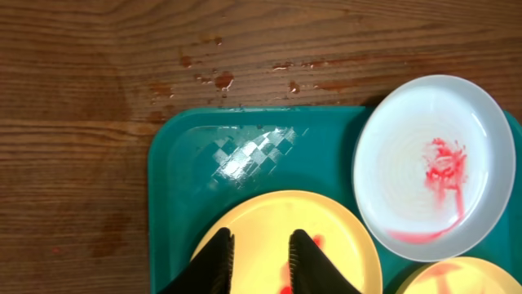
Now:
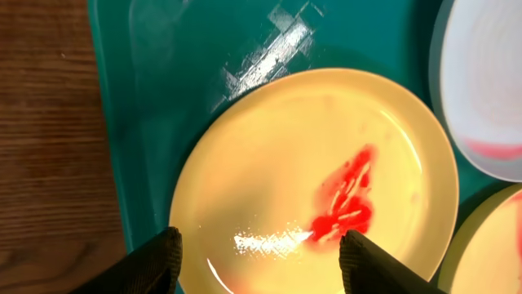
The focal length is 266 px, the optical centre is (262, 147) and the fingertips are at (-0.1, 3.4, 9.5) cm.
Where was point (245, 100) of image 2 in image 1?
[235, 209]
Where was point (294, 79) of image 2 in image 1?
[264, 196]
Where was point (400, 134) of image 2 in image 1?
[339, 228]
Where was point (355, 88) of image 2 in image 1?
[305, 199]
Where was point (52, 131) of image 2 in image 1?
[112, 227]
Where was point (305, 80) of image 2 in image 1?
[272, 196]
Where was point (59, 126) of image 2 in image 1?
[117, 224]
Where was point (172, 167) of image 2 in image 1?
[185, 250]
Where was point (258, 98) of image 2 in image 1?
[243, 207]
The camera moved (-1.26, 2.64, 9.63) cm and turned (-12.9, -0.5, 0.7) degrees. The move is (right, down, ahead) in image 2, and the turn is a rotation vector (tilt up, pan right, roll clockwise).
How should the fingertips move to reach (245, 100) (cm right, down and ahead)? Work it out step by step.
Match in image 1: (235, 209)
Lens distortion: small
Corrected for the turn = (235, 209) rotated by (12.9, 0.5, -0.7) degrees = (238, 148)
Parallax in y = 148 − 100 = 48 px
Pixels from centre = 148 − 147 = 1 px
Depth = (focal length × move down − pixels from centre × move ahead) / parallax = (266 × 2.64 − 1 × 9.63) / 48 = (702.24 − 9.63) / 48 = 692.61 / 48 = 14.4 cm
Right of the camera = (x − centre x) × depth / focal length = (245 − 262) × 14.4 / 266 = -0.9 cm
Down from the camera = (y − centre y) × depth / focal length = (100 − 147) × 14.4 / 266 = -2.5 cm
From the fingertips = (right, down, depth) − fingertips = (-0.9, -2.5, 14.4) − (-0.1, 3.4, 9.5) = (-0.8, -5.9, 4.9) cm
Between the fingers? no
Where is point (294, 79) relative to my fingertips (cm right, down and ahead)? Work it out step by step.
Match in image 1: (264, 196)
Lens distortion: small
Corrected for the turn = (264, 196) rotated by (12.9, 0.5, -0.7) degrees = (267, 136)
Parallax in y = 136 − 79 = 57 px
Pixels from centre = 136 − 147 = -11 px
Depth = (focal length × move down − pixels from centre × move ahead) / parallax = (266 × 2.64 − (-11) × 9.63) / 57 = (702.24 − (-105.93)) / 57 = 808.17 / 57 = 14.2 cm
Right of the camera = (x − centre x) × depth / focal length = (294 − 262) × 14.2 / 266 = 1.7 cm
Down from the camera = (y − centre y) × depth / focal length = (79 − 147) × 14.2 / 266 = -3.6 cm
From the fingertips = (right, down, depth) − fingertips = (1.7, -3.6, 14.2) − (-0.1, 3.4, 9.5) = (1.8, -7.0, 4.7) cm
Between the fingers? no
